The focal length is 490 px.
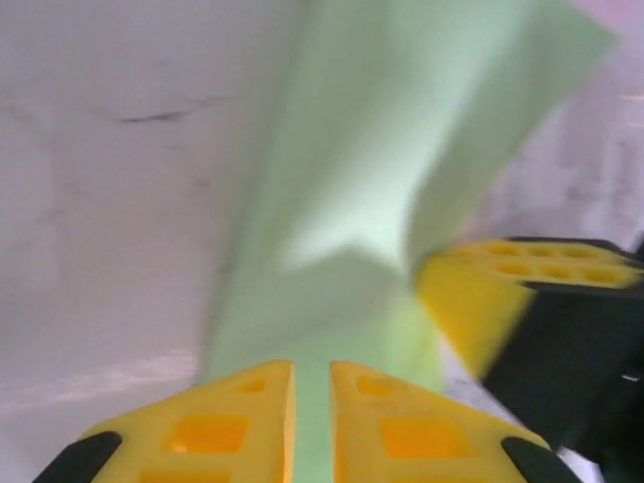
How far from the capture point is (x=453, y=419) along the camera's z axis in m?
0.07

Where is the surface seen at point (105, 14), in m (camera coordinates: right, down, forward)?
(-0.039, -0.041, 0.084)

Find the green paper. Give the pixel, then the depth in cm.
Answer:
[409, 127], 14.6 cm

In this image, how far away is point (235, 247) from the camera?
118 mm

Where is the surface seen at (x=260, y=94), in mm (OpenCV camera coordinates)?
(-14, -34, 109)

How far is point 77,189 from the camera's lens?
0.09 meters

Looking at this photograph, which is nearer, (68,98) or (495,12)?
(68,98)

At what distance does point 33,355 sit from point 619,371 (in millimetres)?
150

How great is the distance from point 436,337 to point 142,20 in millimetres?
154

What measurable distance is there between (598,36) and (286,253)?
0.17 meters

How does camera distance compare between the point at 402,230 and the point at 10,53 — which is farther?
the point at 402,230

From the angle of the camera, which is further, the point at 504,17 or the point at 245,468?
the point at 504,17

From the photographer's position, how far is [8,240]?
8.5 centimetres

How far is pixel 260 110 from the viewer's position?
11.1 centimetres

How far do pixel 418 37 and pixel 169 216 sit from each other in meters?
0.09

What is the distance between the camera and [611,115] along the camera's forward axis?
0.24 meters

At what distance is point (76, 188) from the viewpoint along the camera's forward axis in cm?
9.0

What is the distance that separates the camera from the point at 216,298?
0.12 meters
